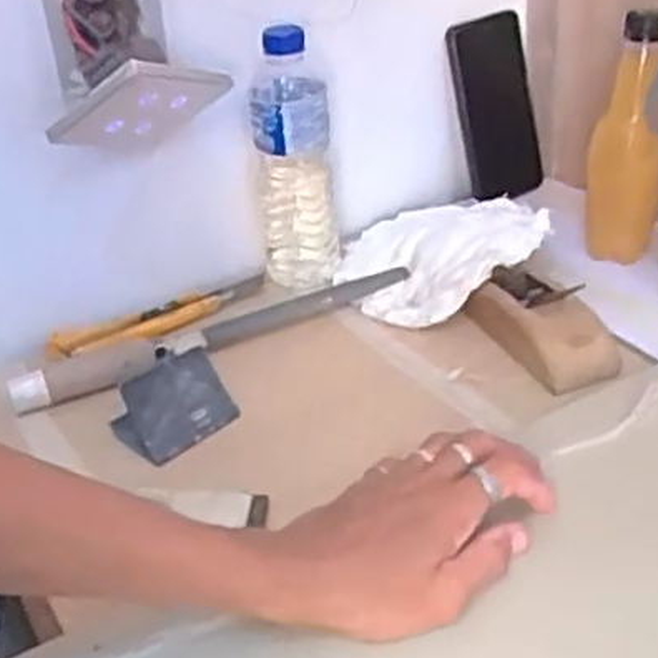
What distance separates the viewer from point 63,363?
69.7 centimetres

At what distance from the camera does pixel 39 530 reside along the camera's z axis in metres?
0.393

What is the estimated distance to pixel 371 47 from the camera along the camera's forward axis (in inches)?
33.45

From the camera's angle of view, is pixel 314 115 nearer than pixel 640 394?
No

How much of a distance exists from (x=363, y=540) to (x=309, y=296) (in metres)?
0.327

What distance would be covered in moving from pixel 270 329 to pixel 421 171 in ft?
0.876

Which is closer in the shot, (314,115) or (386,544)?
(386,544)

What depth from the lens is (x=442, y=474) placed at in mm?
511

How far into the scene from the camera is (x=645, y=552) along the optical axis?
1.663 ft

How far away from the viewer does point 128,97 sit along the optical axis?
2.038ft

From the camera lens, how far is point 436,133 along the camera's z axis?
90.5 centimetres

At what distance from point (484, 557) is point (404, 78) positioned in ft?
1.706

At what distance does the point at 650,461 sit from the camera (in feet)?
1.836

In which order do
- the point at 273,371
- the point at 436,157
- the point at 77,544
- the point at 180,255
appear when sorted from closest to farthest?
1. the point at 77,544
2. the point at 273,371
3. the point at 180,255
4. the point at 436,157

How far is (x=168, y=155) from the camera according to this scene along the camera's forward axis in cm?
76.4

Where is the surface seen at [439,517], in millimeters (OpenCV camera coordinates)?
(54, 93, 482)

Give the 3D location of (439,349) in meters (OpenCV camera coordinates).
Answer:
(0.081, 0.015, 0.716)

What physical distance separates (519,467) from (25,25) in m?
0.428

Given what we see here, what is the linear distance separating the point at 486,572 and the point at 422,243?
0.361 meters

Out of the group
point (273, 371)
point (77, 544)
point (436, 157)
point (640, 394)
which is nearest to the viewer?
point (77, 544)

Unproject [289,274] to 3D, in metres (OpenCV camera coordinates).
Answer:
(-0.033, -0.046, 0.802)

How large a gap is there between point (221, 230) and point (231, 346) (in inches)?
4.51

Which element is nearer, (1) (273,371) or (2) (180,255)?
(1) (273,371)
